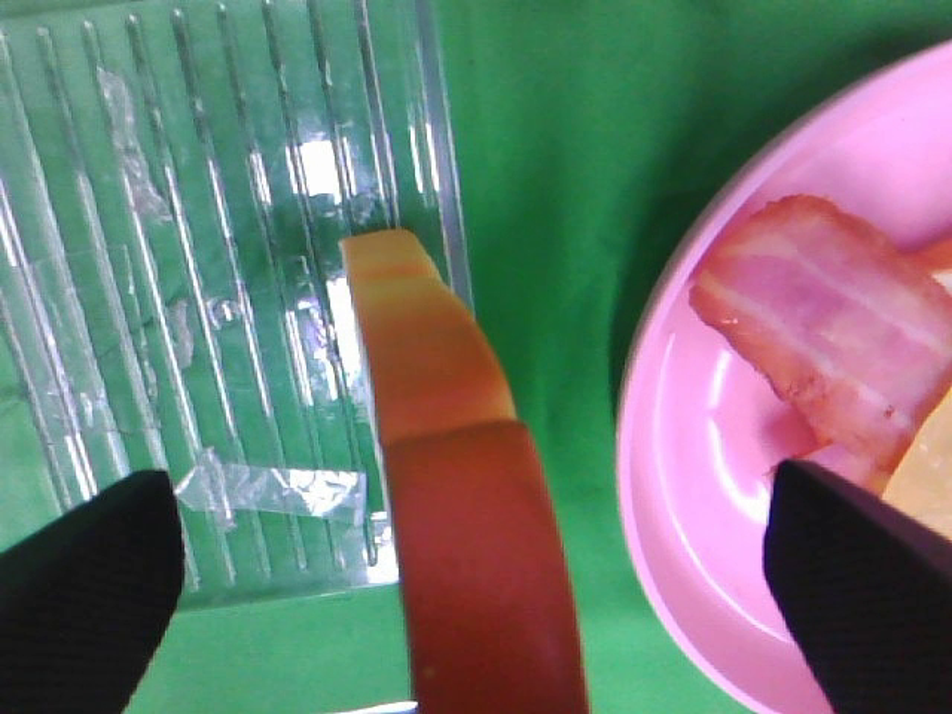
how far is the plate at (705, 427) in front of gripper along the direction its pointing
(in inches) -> 3.2 inches.
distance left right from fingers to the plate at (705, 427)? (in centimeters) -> 6.7 centimeters right.
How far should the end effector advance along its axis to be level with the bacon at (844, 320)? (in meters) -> 0.068 meters.
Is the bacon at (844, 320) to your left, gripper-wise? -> No.
